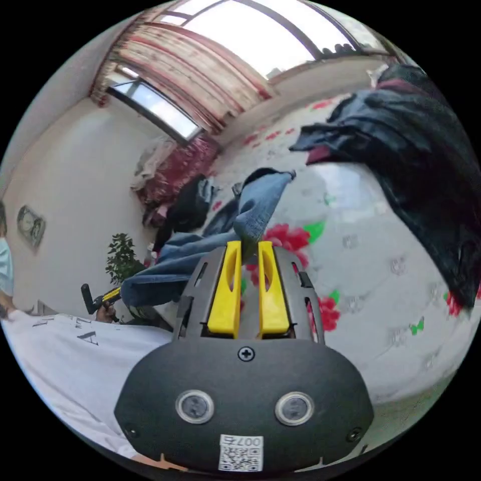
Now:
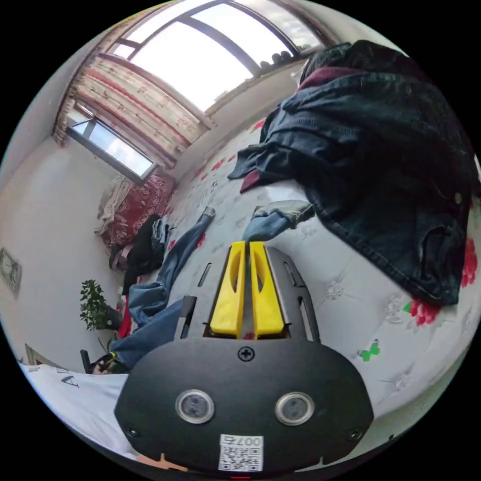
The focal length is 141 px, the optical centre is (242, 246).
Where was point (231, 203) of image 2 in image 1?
[294, 173]
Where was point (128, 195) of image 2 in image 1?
[171, 155]
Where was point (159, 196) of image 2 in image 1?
[202, 159]
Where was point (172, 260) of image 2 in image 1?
[220, 220]
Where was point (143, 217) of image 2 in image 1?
[184, 178]
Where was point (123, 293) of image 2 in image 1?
[154, 249]
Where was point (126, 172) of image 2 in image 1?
[171, 132]
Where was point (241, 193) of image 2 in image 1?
[307, 165]
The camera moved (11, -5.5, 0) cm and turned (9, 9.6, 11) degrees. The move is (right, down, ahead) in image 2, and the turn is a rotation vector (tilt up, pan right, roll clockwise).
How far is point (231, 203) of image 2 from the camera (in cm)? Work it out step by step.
In image 1: (294, 173)
Lens distortion: too large to triangulate
Depth by eye ≈ 52.0 cm
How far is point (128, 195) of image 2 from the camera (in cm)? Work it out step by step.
In image 1: (171, 155)
Lens distortion: too large to triangulate
Depth by eye ≈ 108.8 cm
